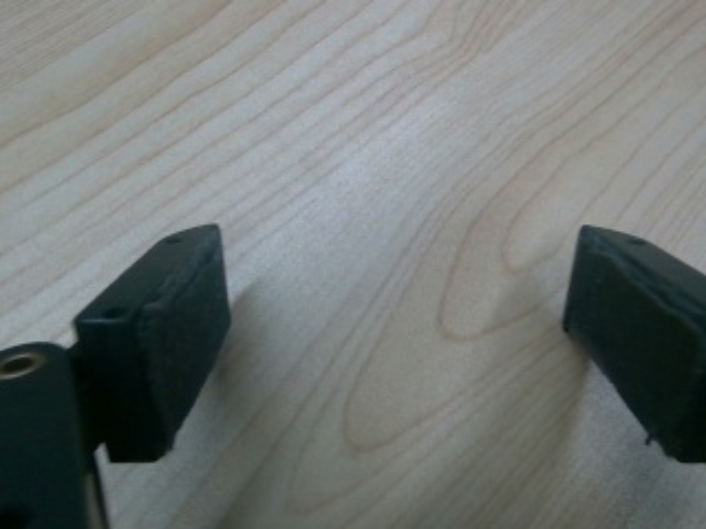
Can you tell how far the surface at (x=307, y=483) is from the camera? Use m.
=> It's about 0.091 m away.
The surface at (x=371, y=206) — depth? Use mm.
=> Approximately 116 mm.
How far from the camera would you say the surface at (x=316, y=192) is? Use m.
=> It's 0.118 m away.
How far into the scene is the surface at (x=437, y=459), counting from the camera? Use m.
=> Depth: 0.092 m.
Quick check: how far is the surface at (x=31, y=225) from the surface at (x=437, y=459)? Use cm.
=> 10.6 cm or so.
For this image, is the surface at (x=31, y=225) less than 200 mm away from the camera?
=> yes
